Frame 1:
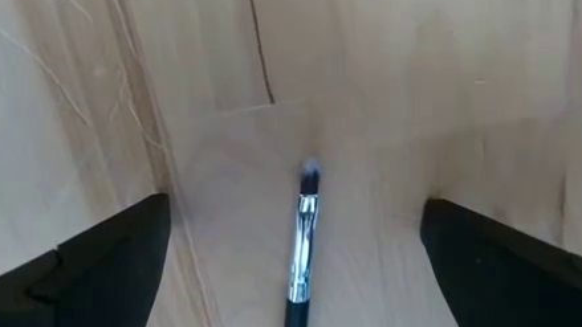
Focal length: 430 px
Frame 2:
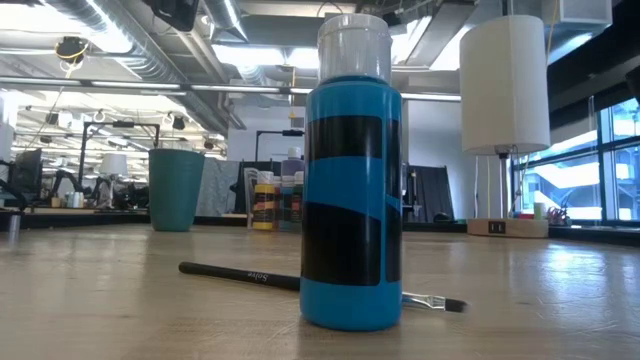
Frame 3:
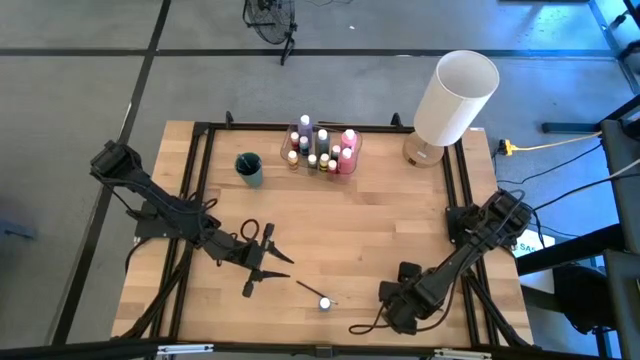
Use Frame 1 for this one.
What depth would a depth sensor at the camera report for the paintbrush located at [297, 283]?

about 11.1 centimeters

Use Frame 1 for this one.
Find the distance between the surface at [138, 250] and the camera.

about 8.4 centimeters

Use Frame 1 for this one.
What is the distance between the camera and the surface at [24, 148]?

about 9.6 centimeters

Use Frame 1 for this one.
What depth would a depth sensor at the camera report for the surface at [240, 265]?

about 11.0 centimeters

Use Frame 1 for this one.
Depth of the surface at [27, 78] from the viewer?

about 9.0 centimeters

